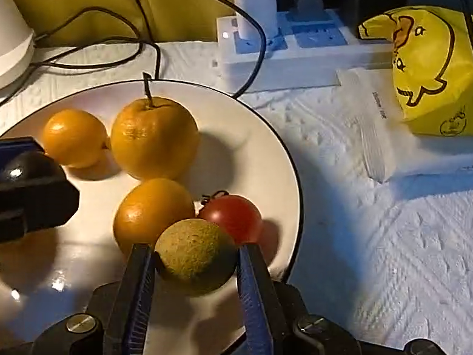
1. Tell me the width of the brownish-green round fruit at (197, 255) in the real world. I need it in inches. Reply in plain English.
In reality, the brownish-green round fruit at (197, 255) is 1.0 in wide.
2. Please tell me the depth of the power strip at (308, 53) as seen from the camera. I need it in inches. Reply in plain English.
The depth of the power strip at (308, 53) is 8.9 in.
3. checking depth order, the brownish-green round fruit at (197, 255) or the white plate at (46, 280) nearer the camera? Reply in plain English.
Weighing the brownish-green round fruit at (197, 255) against the white plate at (46, 280) for camera distance, the nearer is the brownish-green round fruit.
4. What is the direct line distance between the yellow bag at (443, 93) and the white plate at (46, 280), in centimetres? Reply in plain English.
Measured point to point, the yellow bag at (443, 93) and the white plate at (46, 280) are 20.8 cm apart.
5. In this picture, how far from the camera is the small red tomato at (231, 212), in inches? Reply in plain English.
From the viewpoint of this photo, the small red tomato at (231, 212) is 5.6 in away.
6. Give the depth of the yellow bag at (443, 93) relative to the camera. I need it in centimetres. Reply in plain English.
The yellow bag at (443, 93) is at a depth of 14.8 cm.
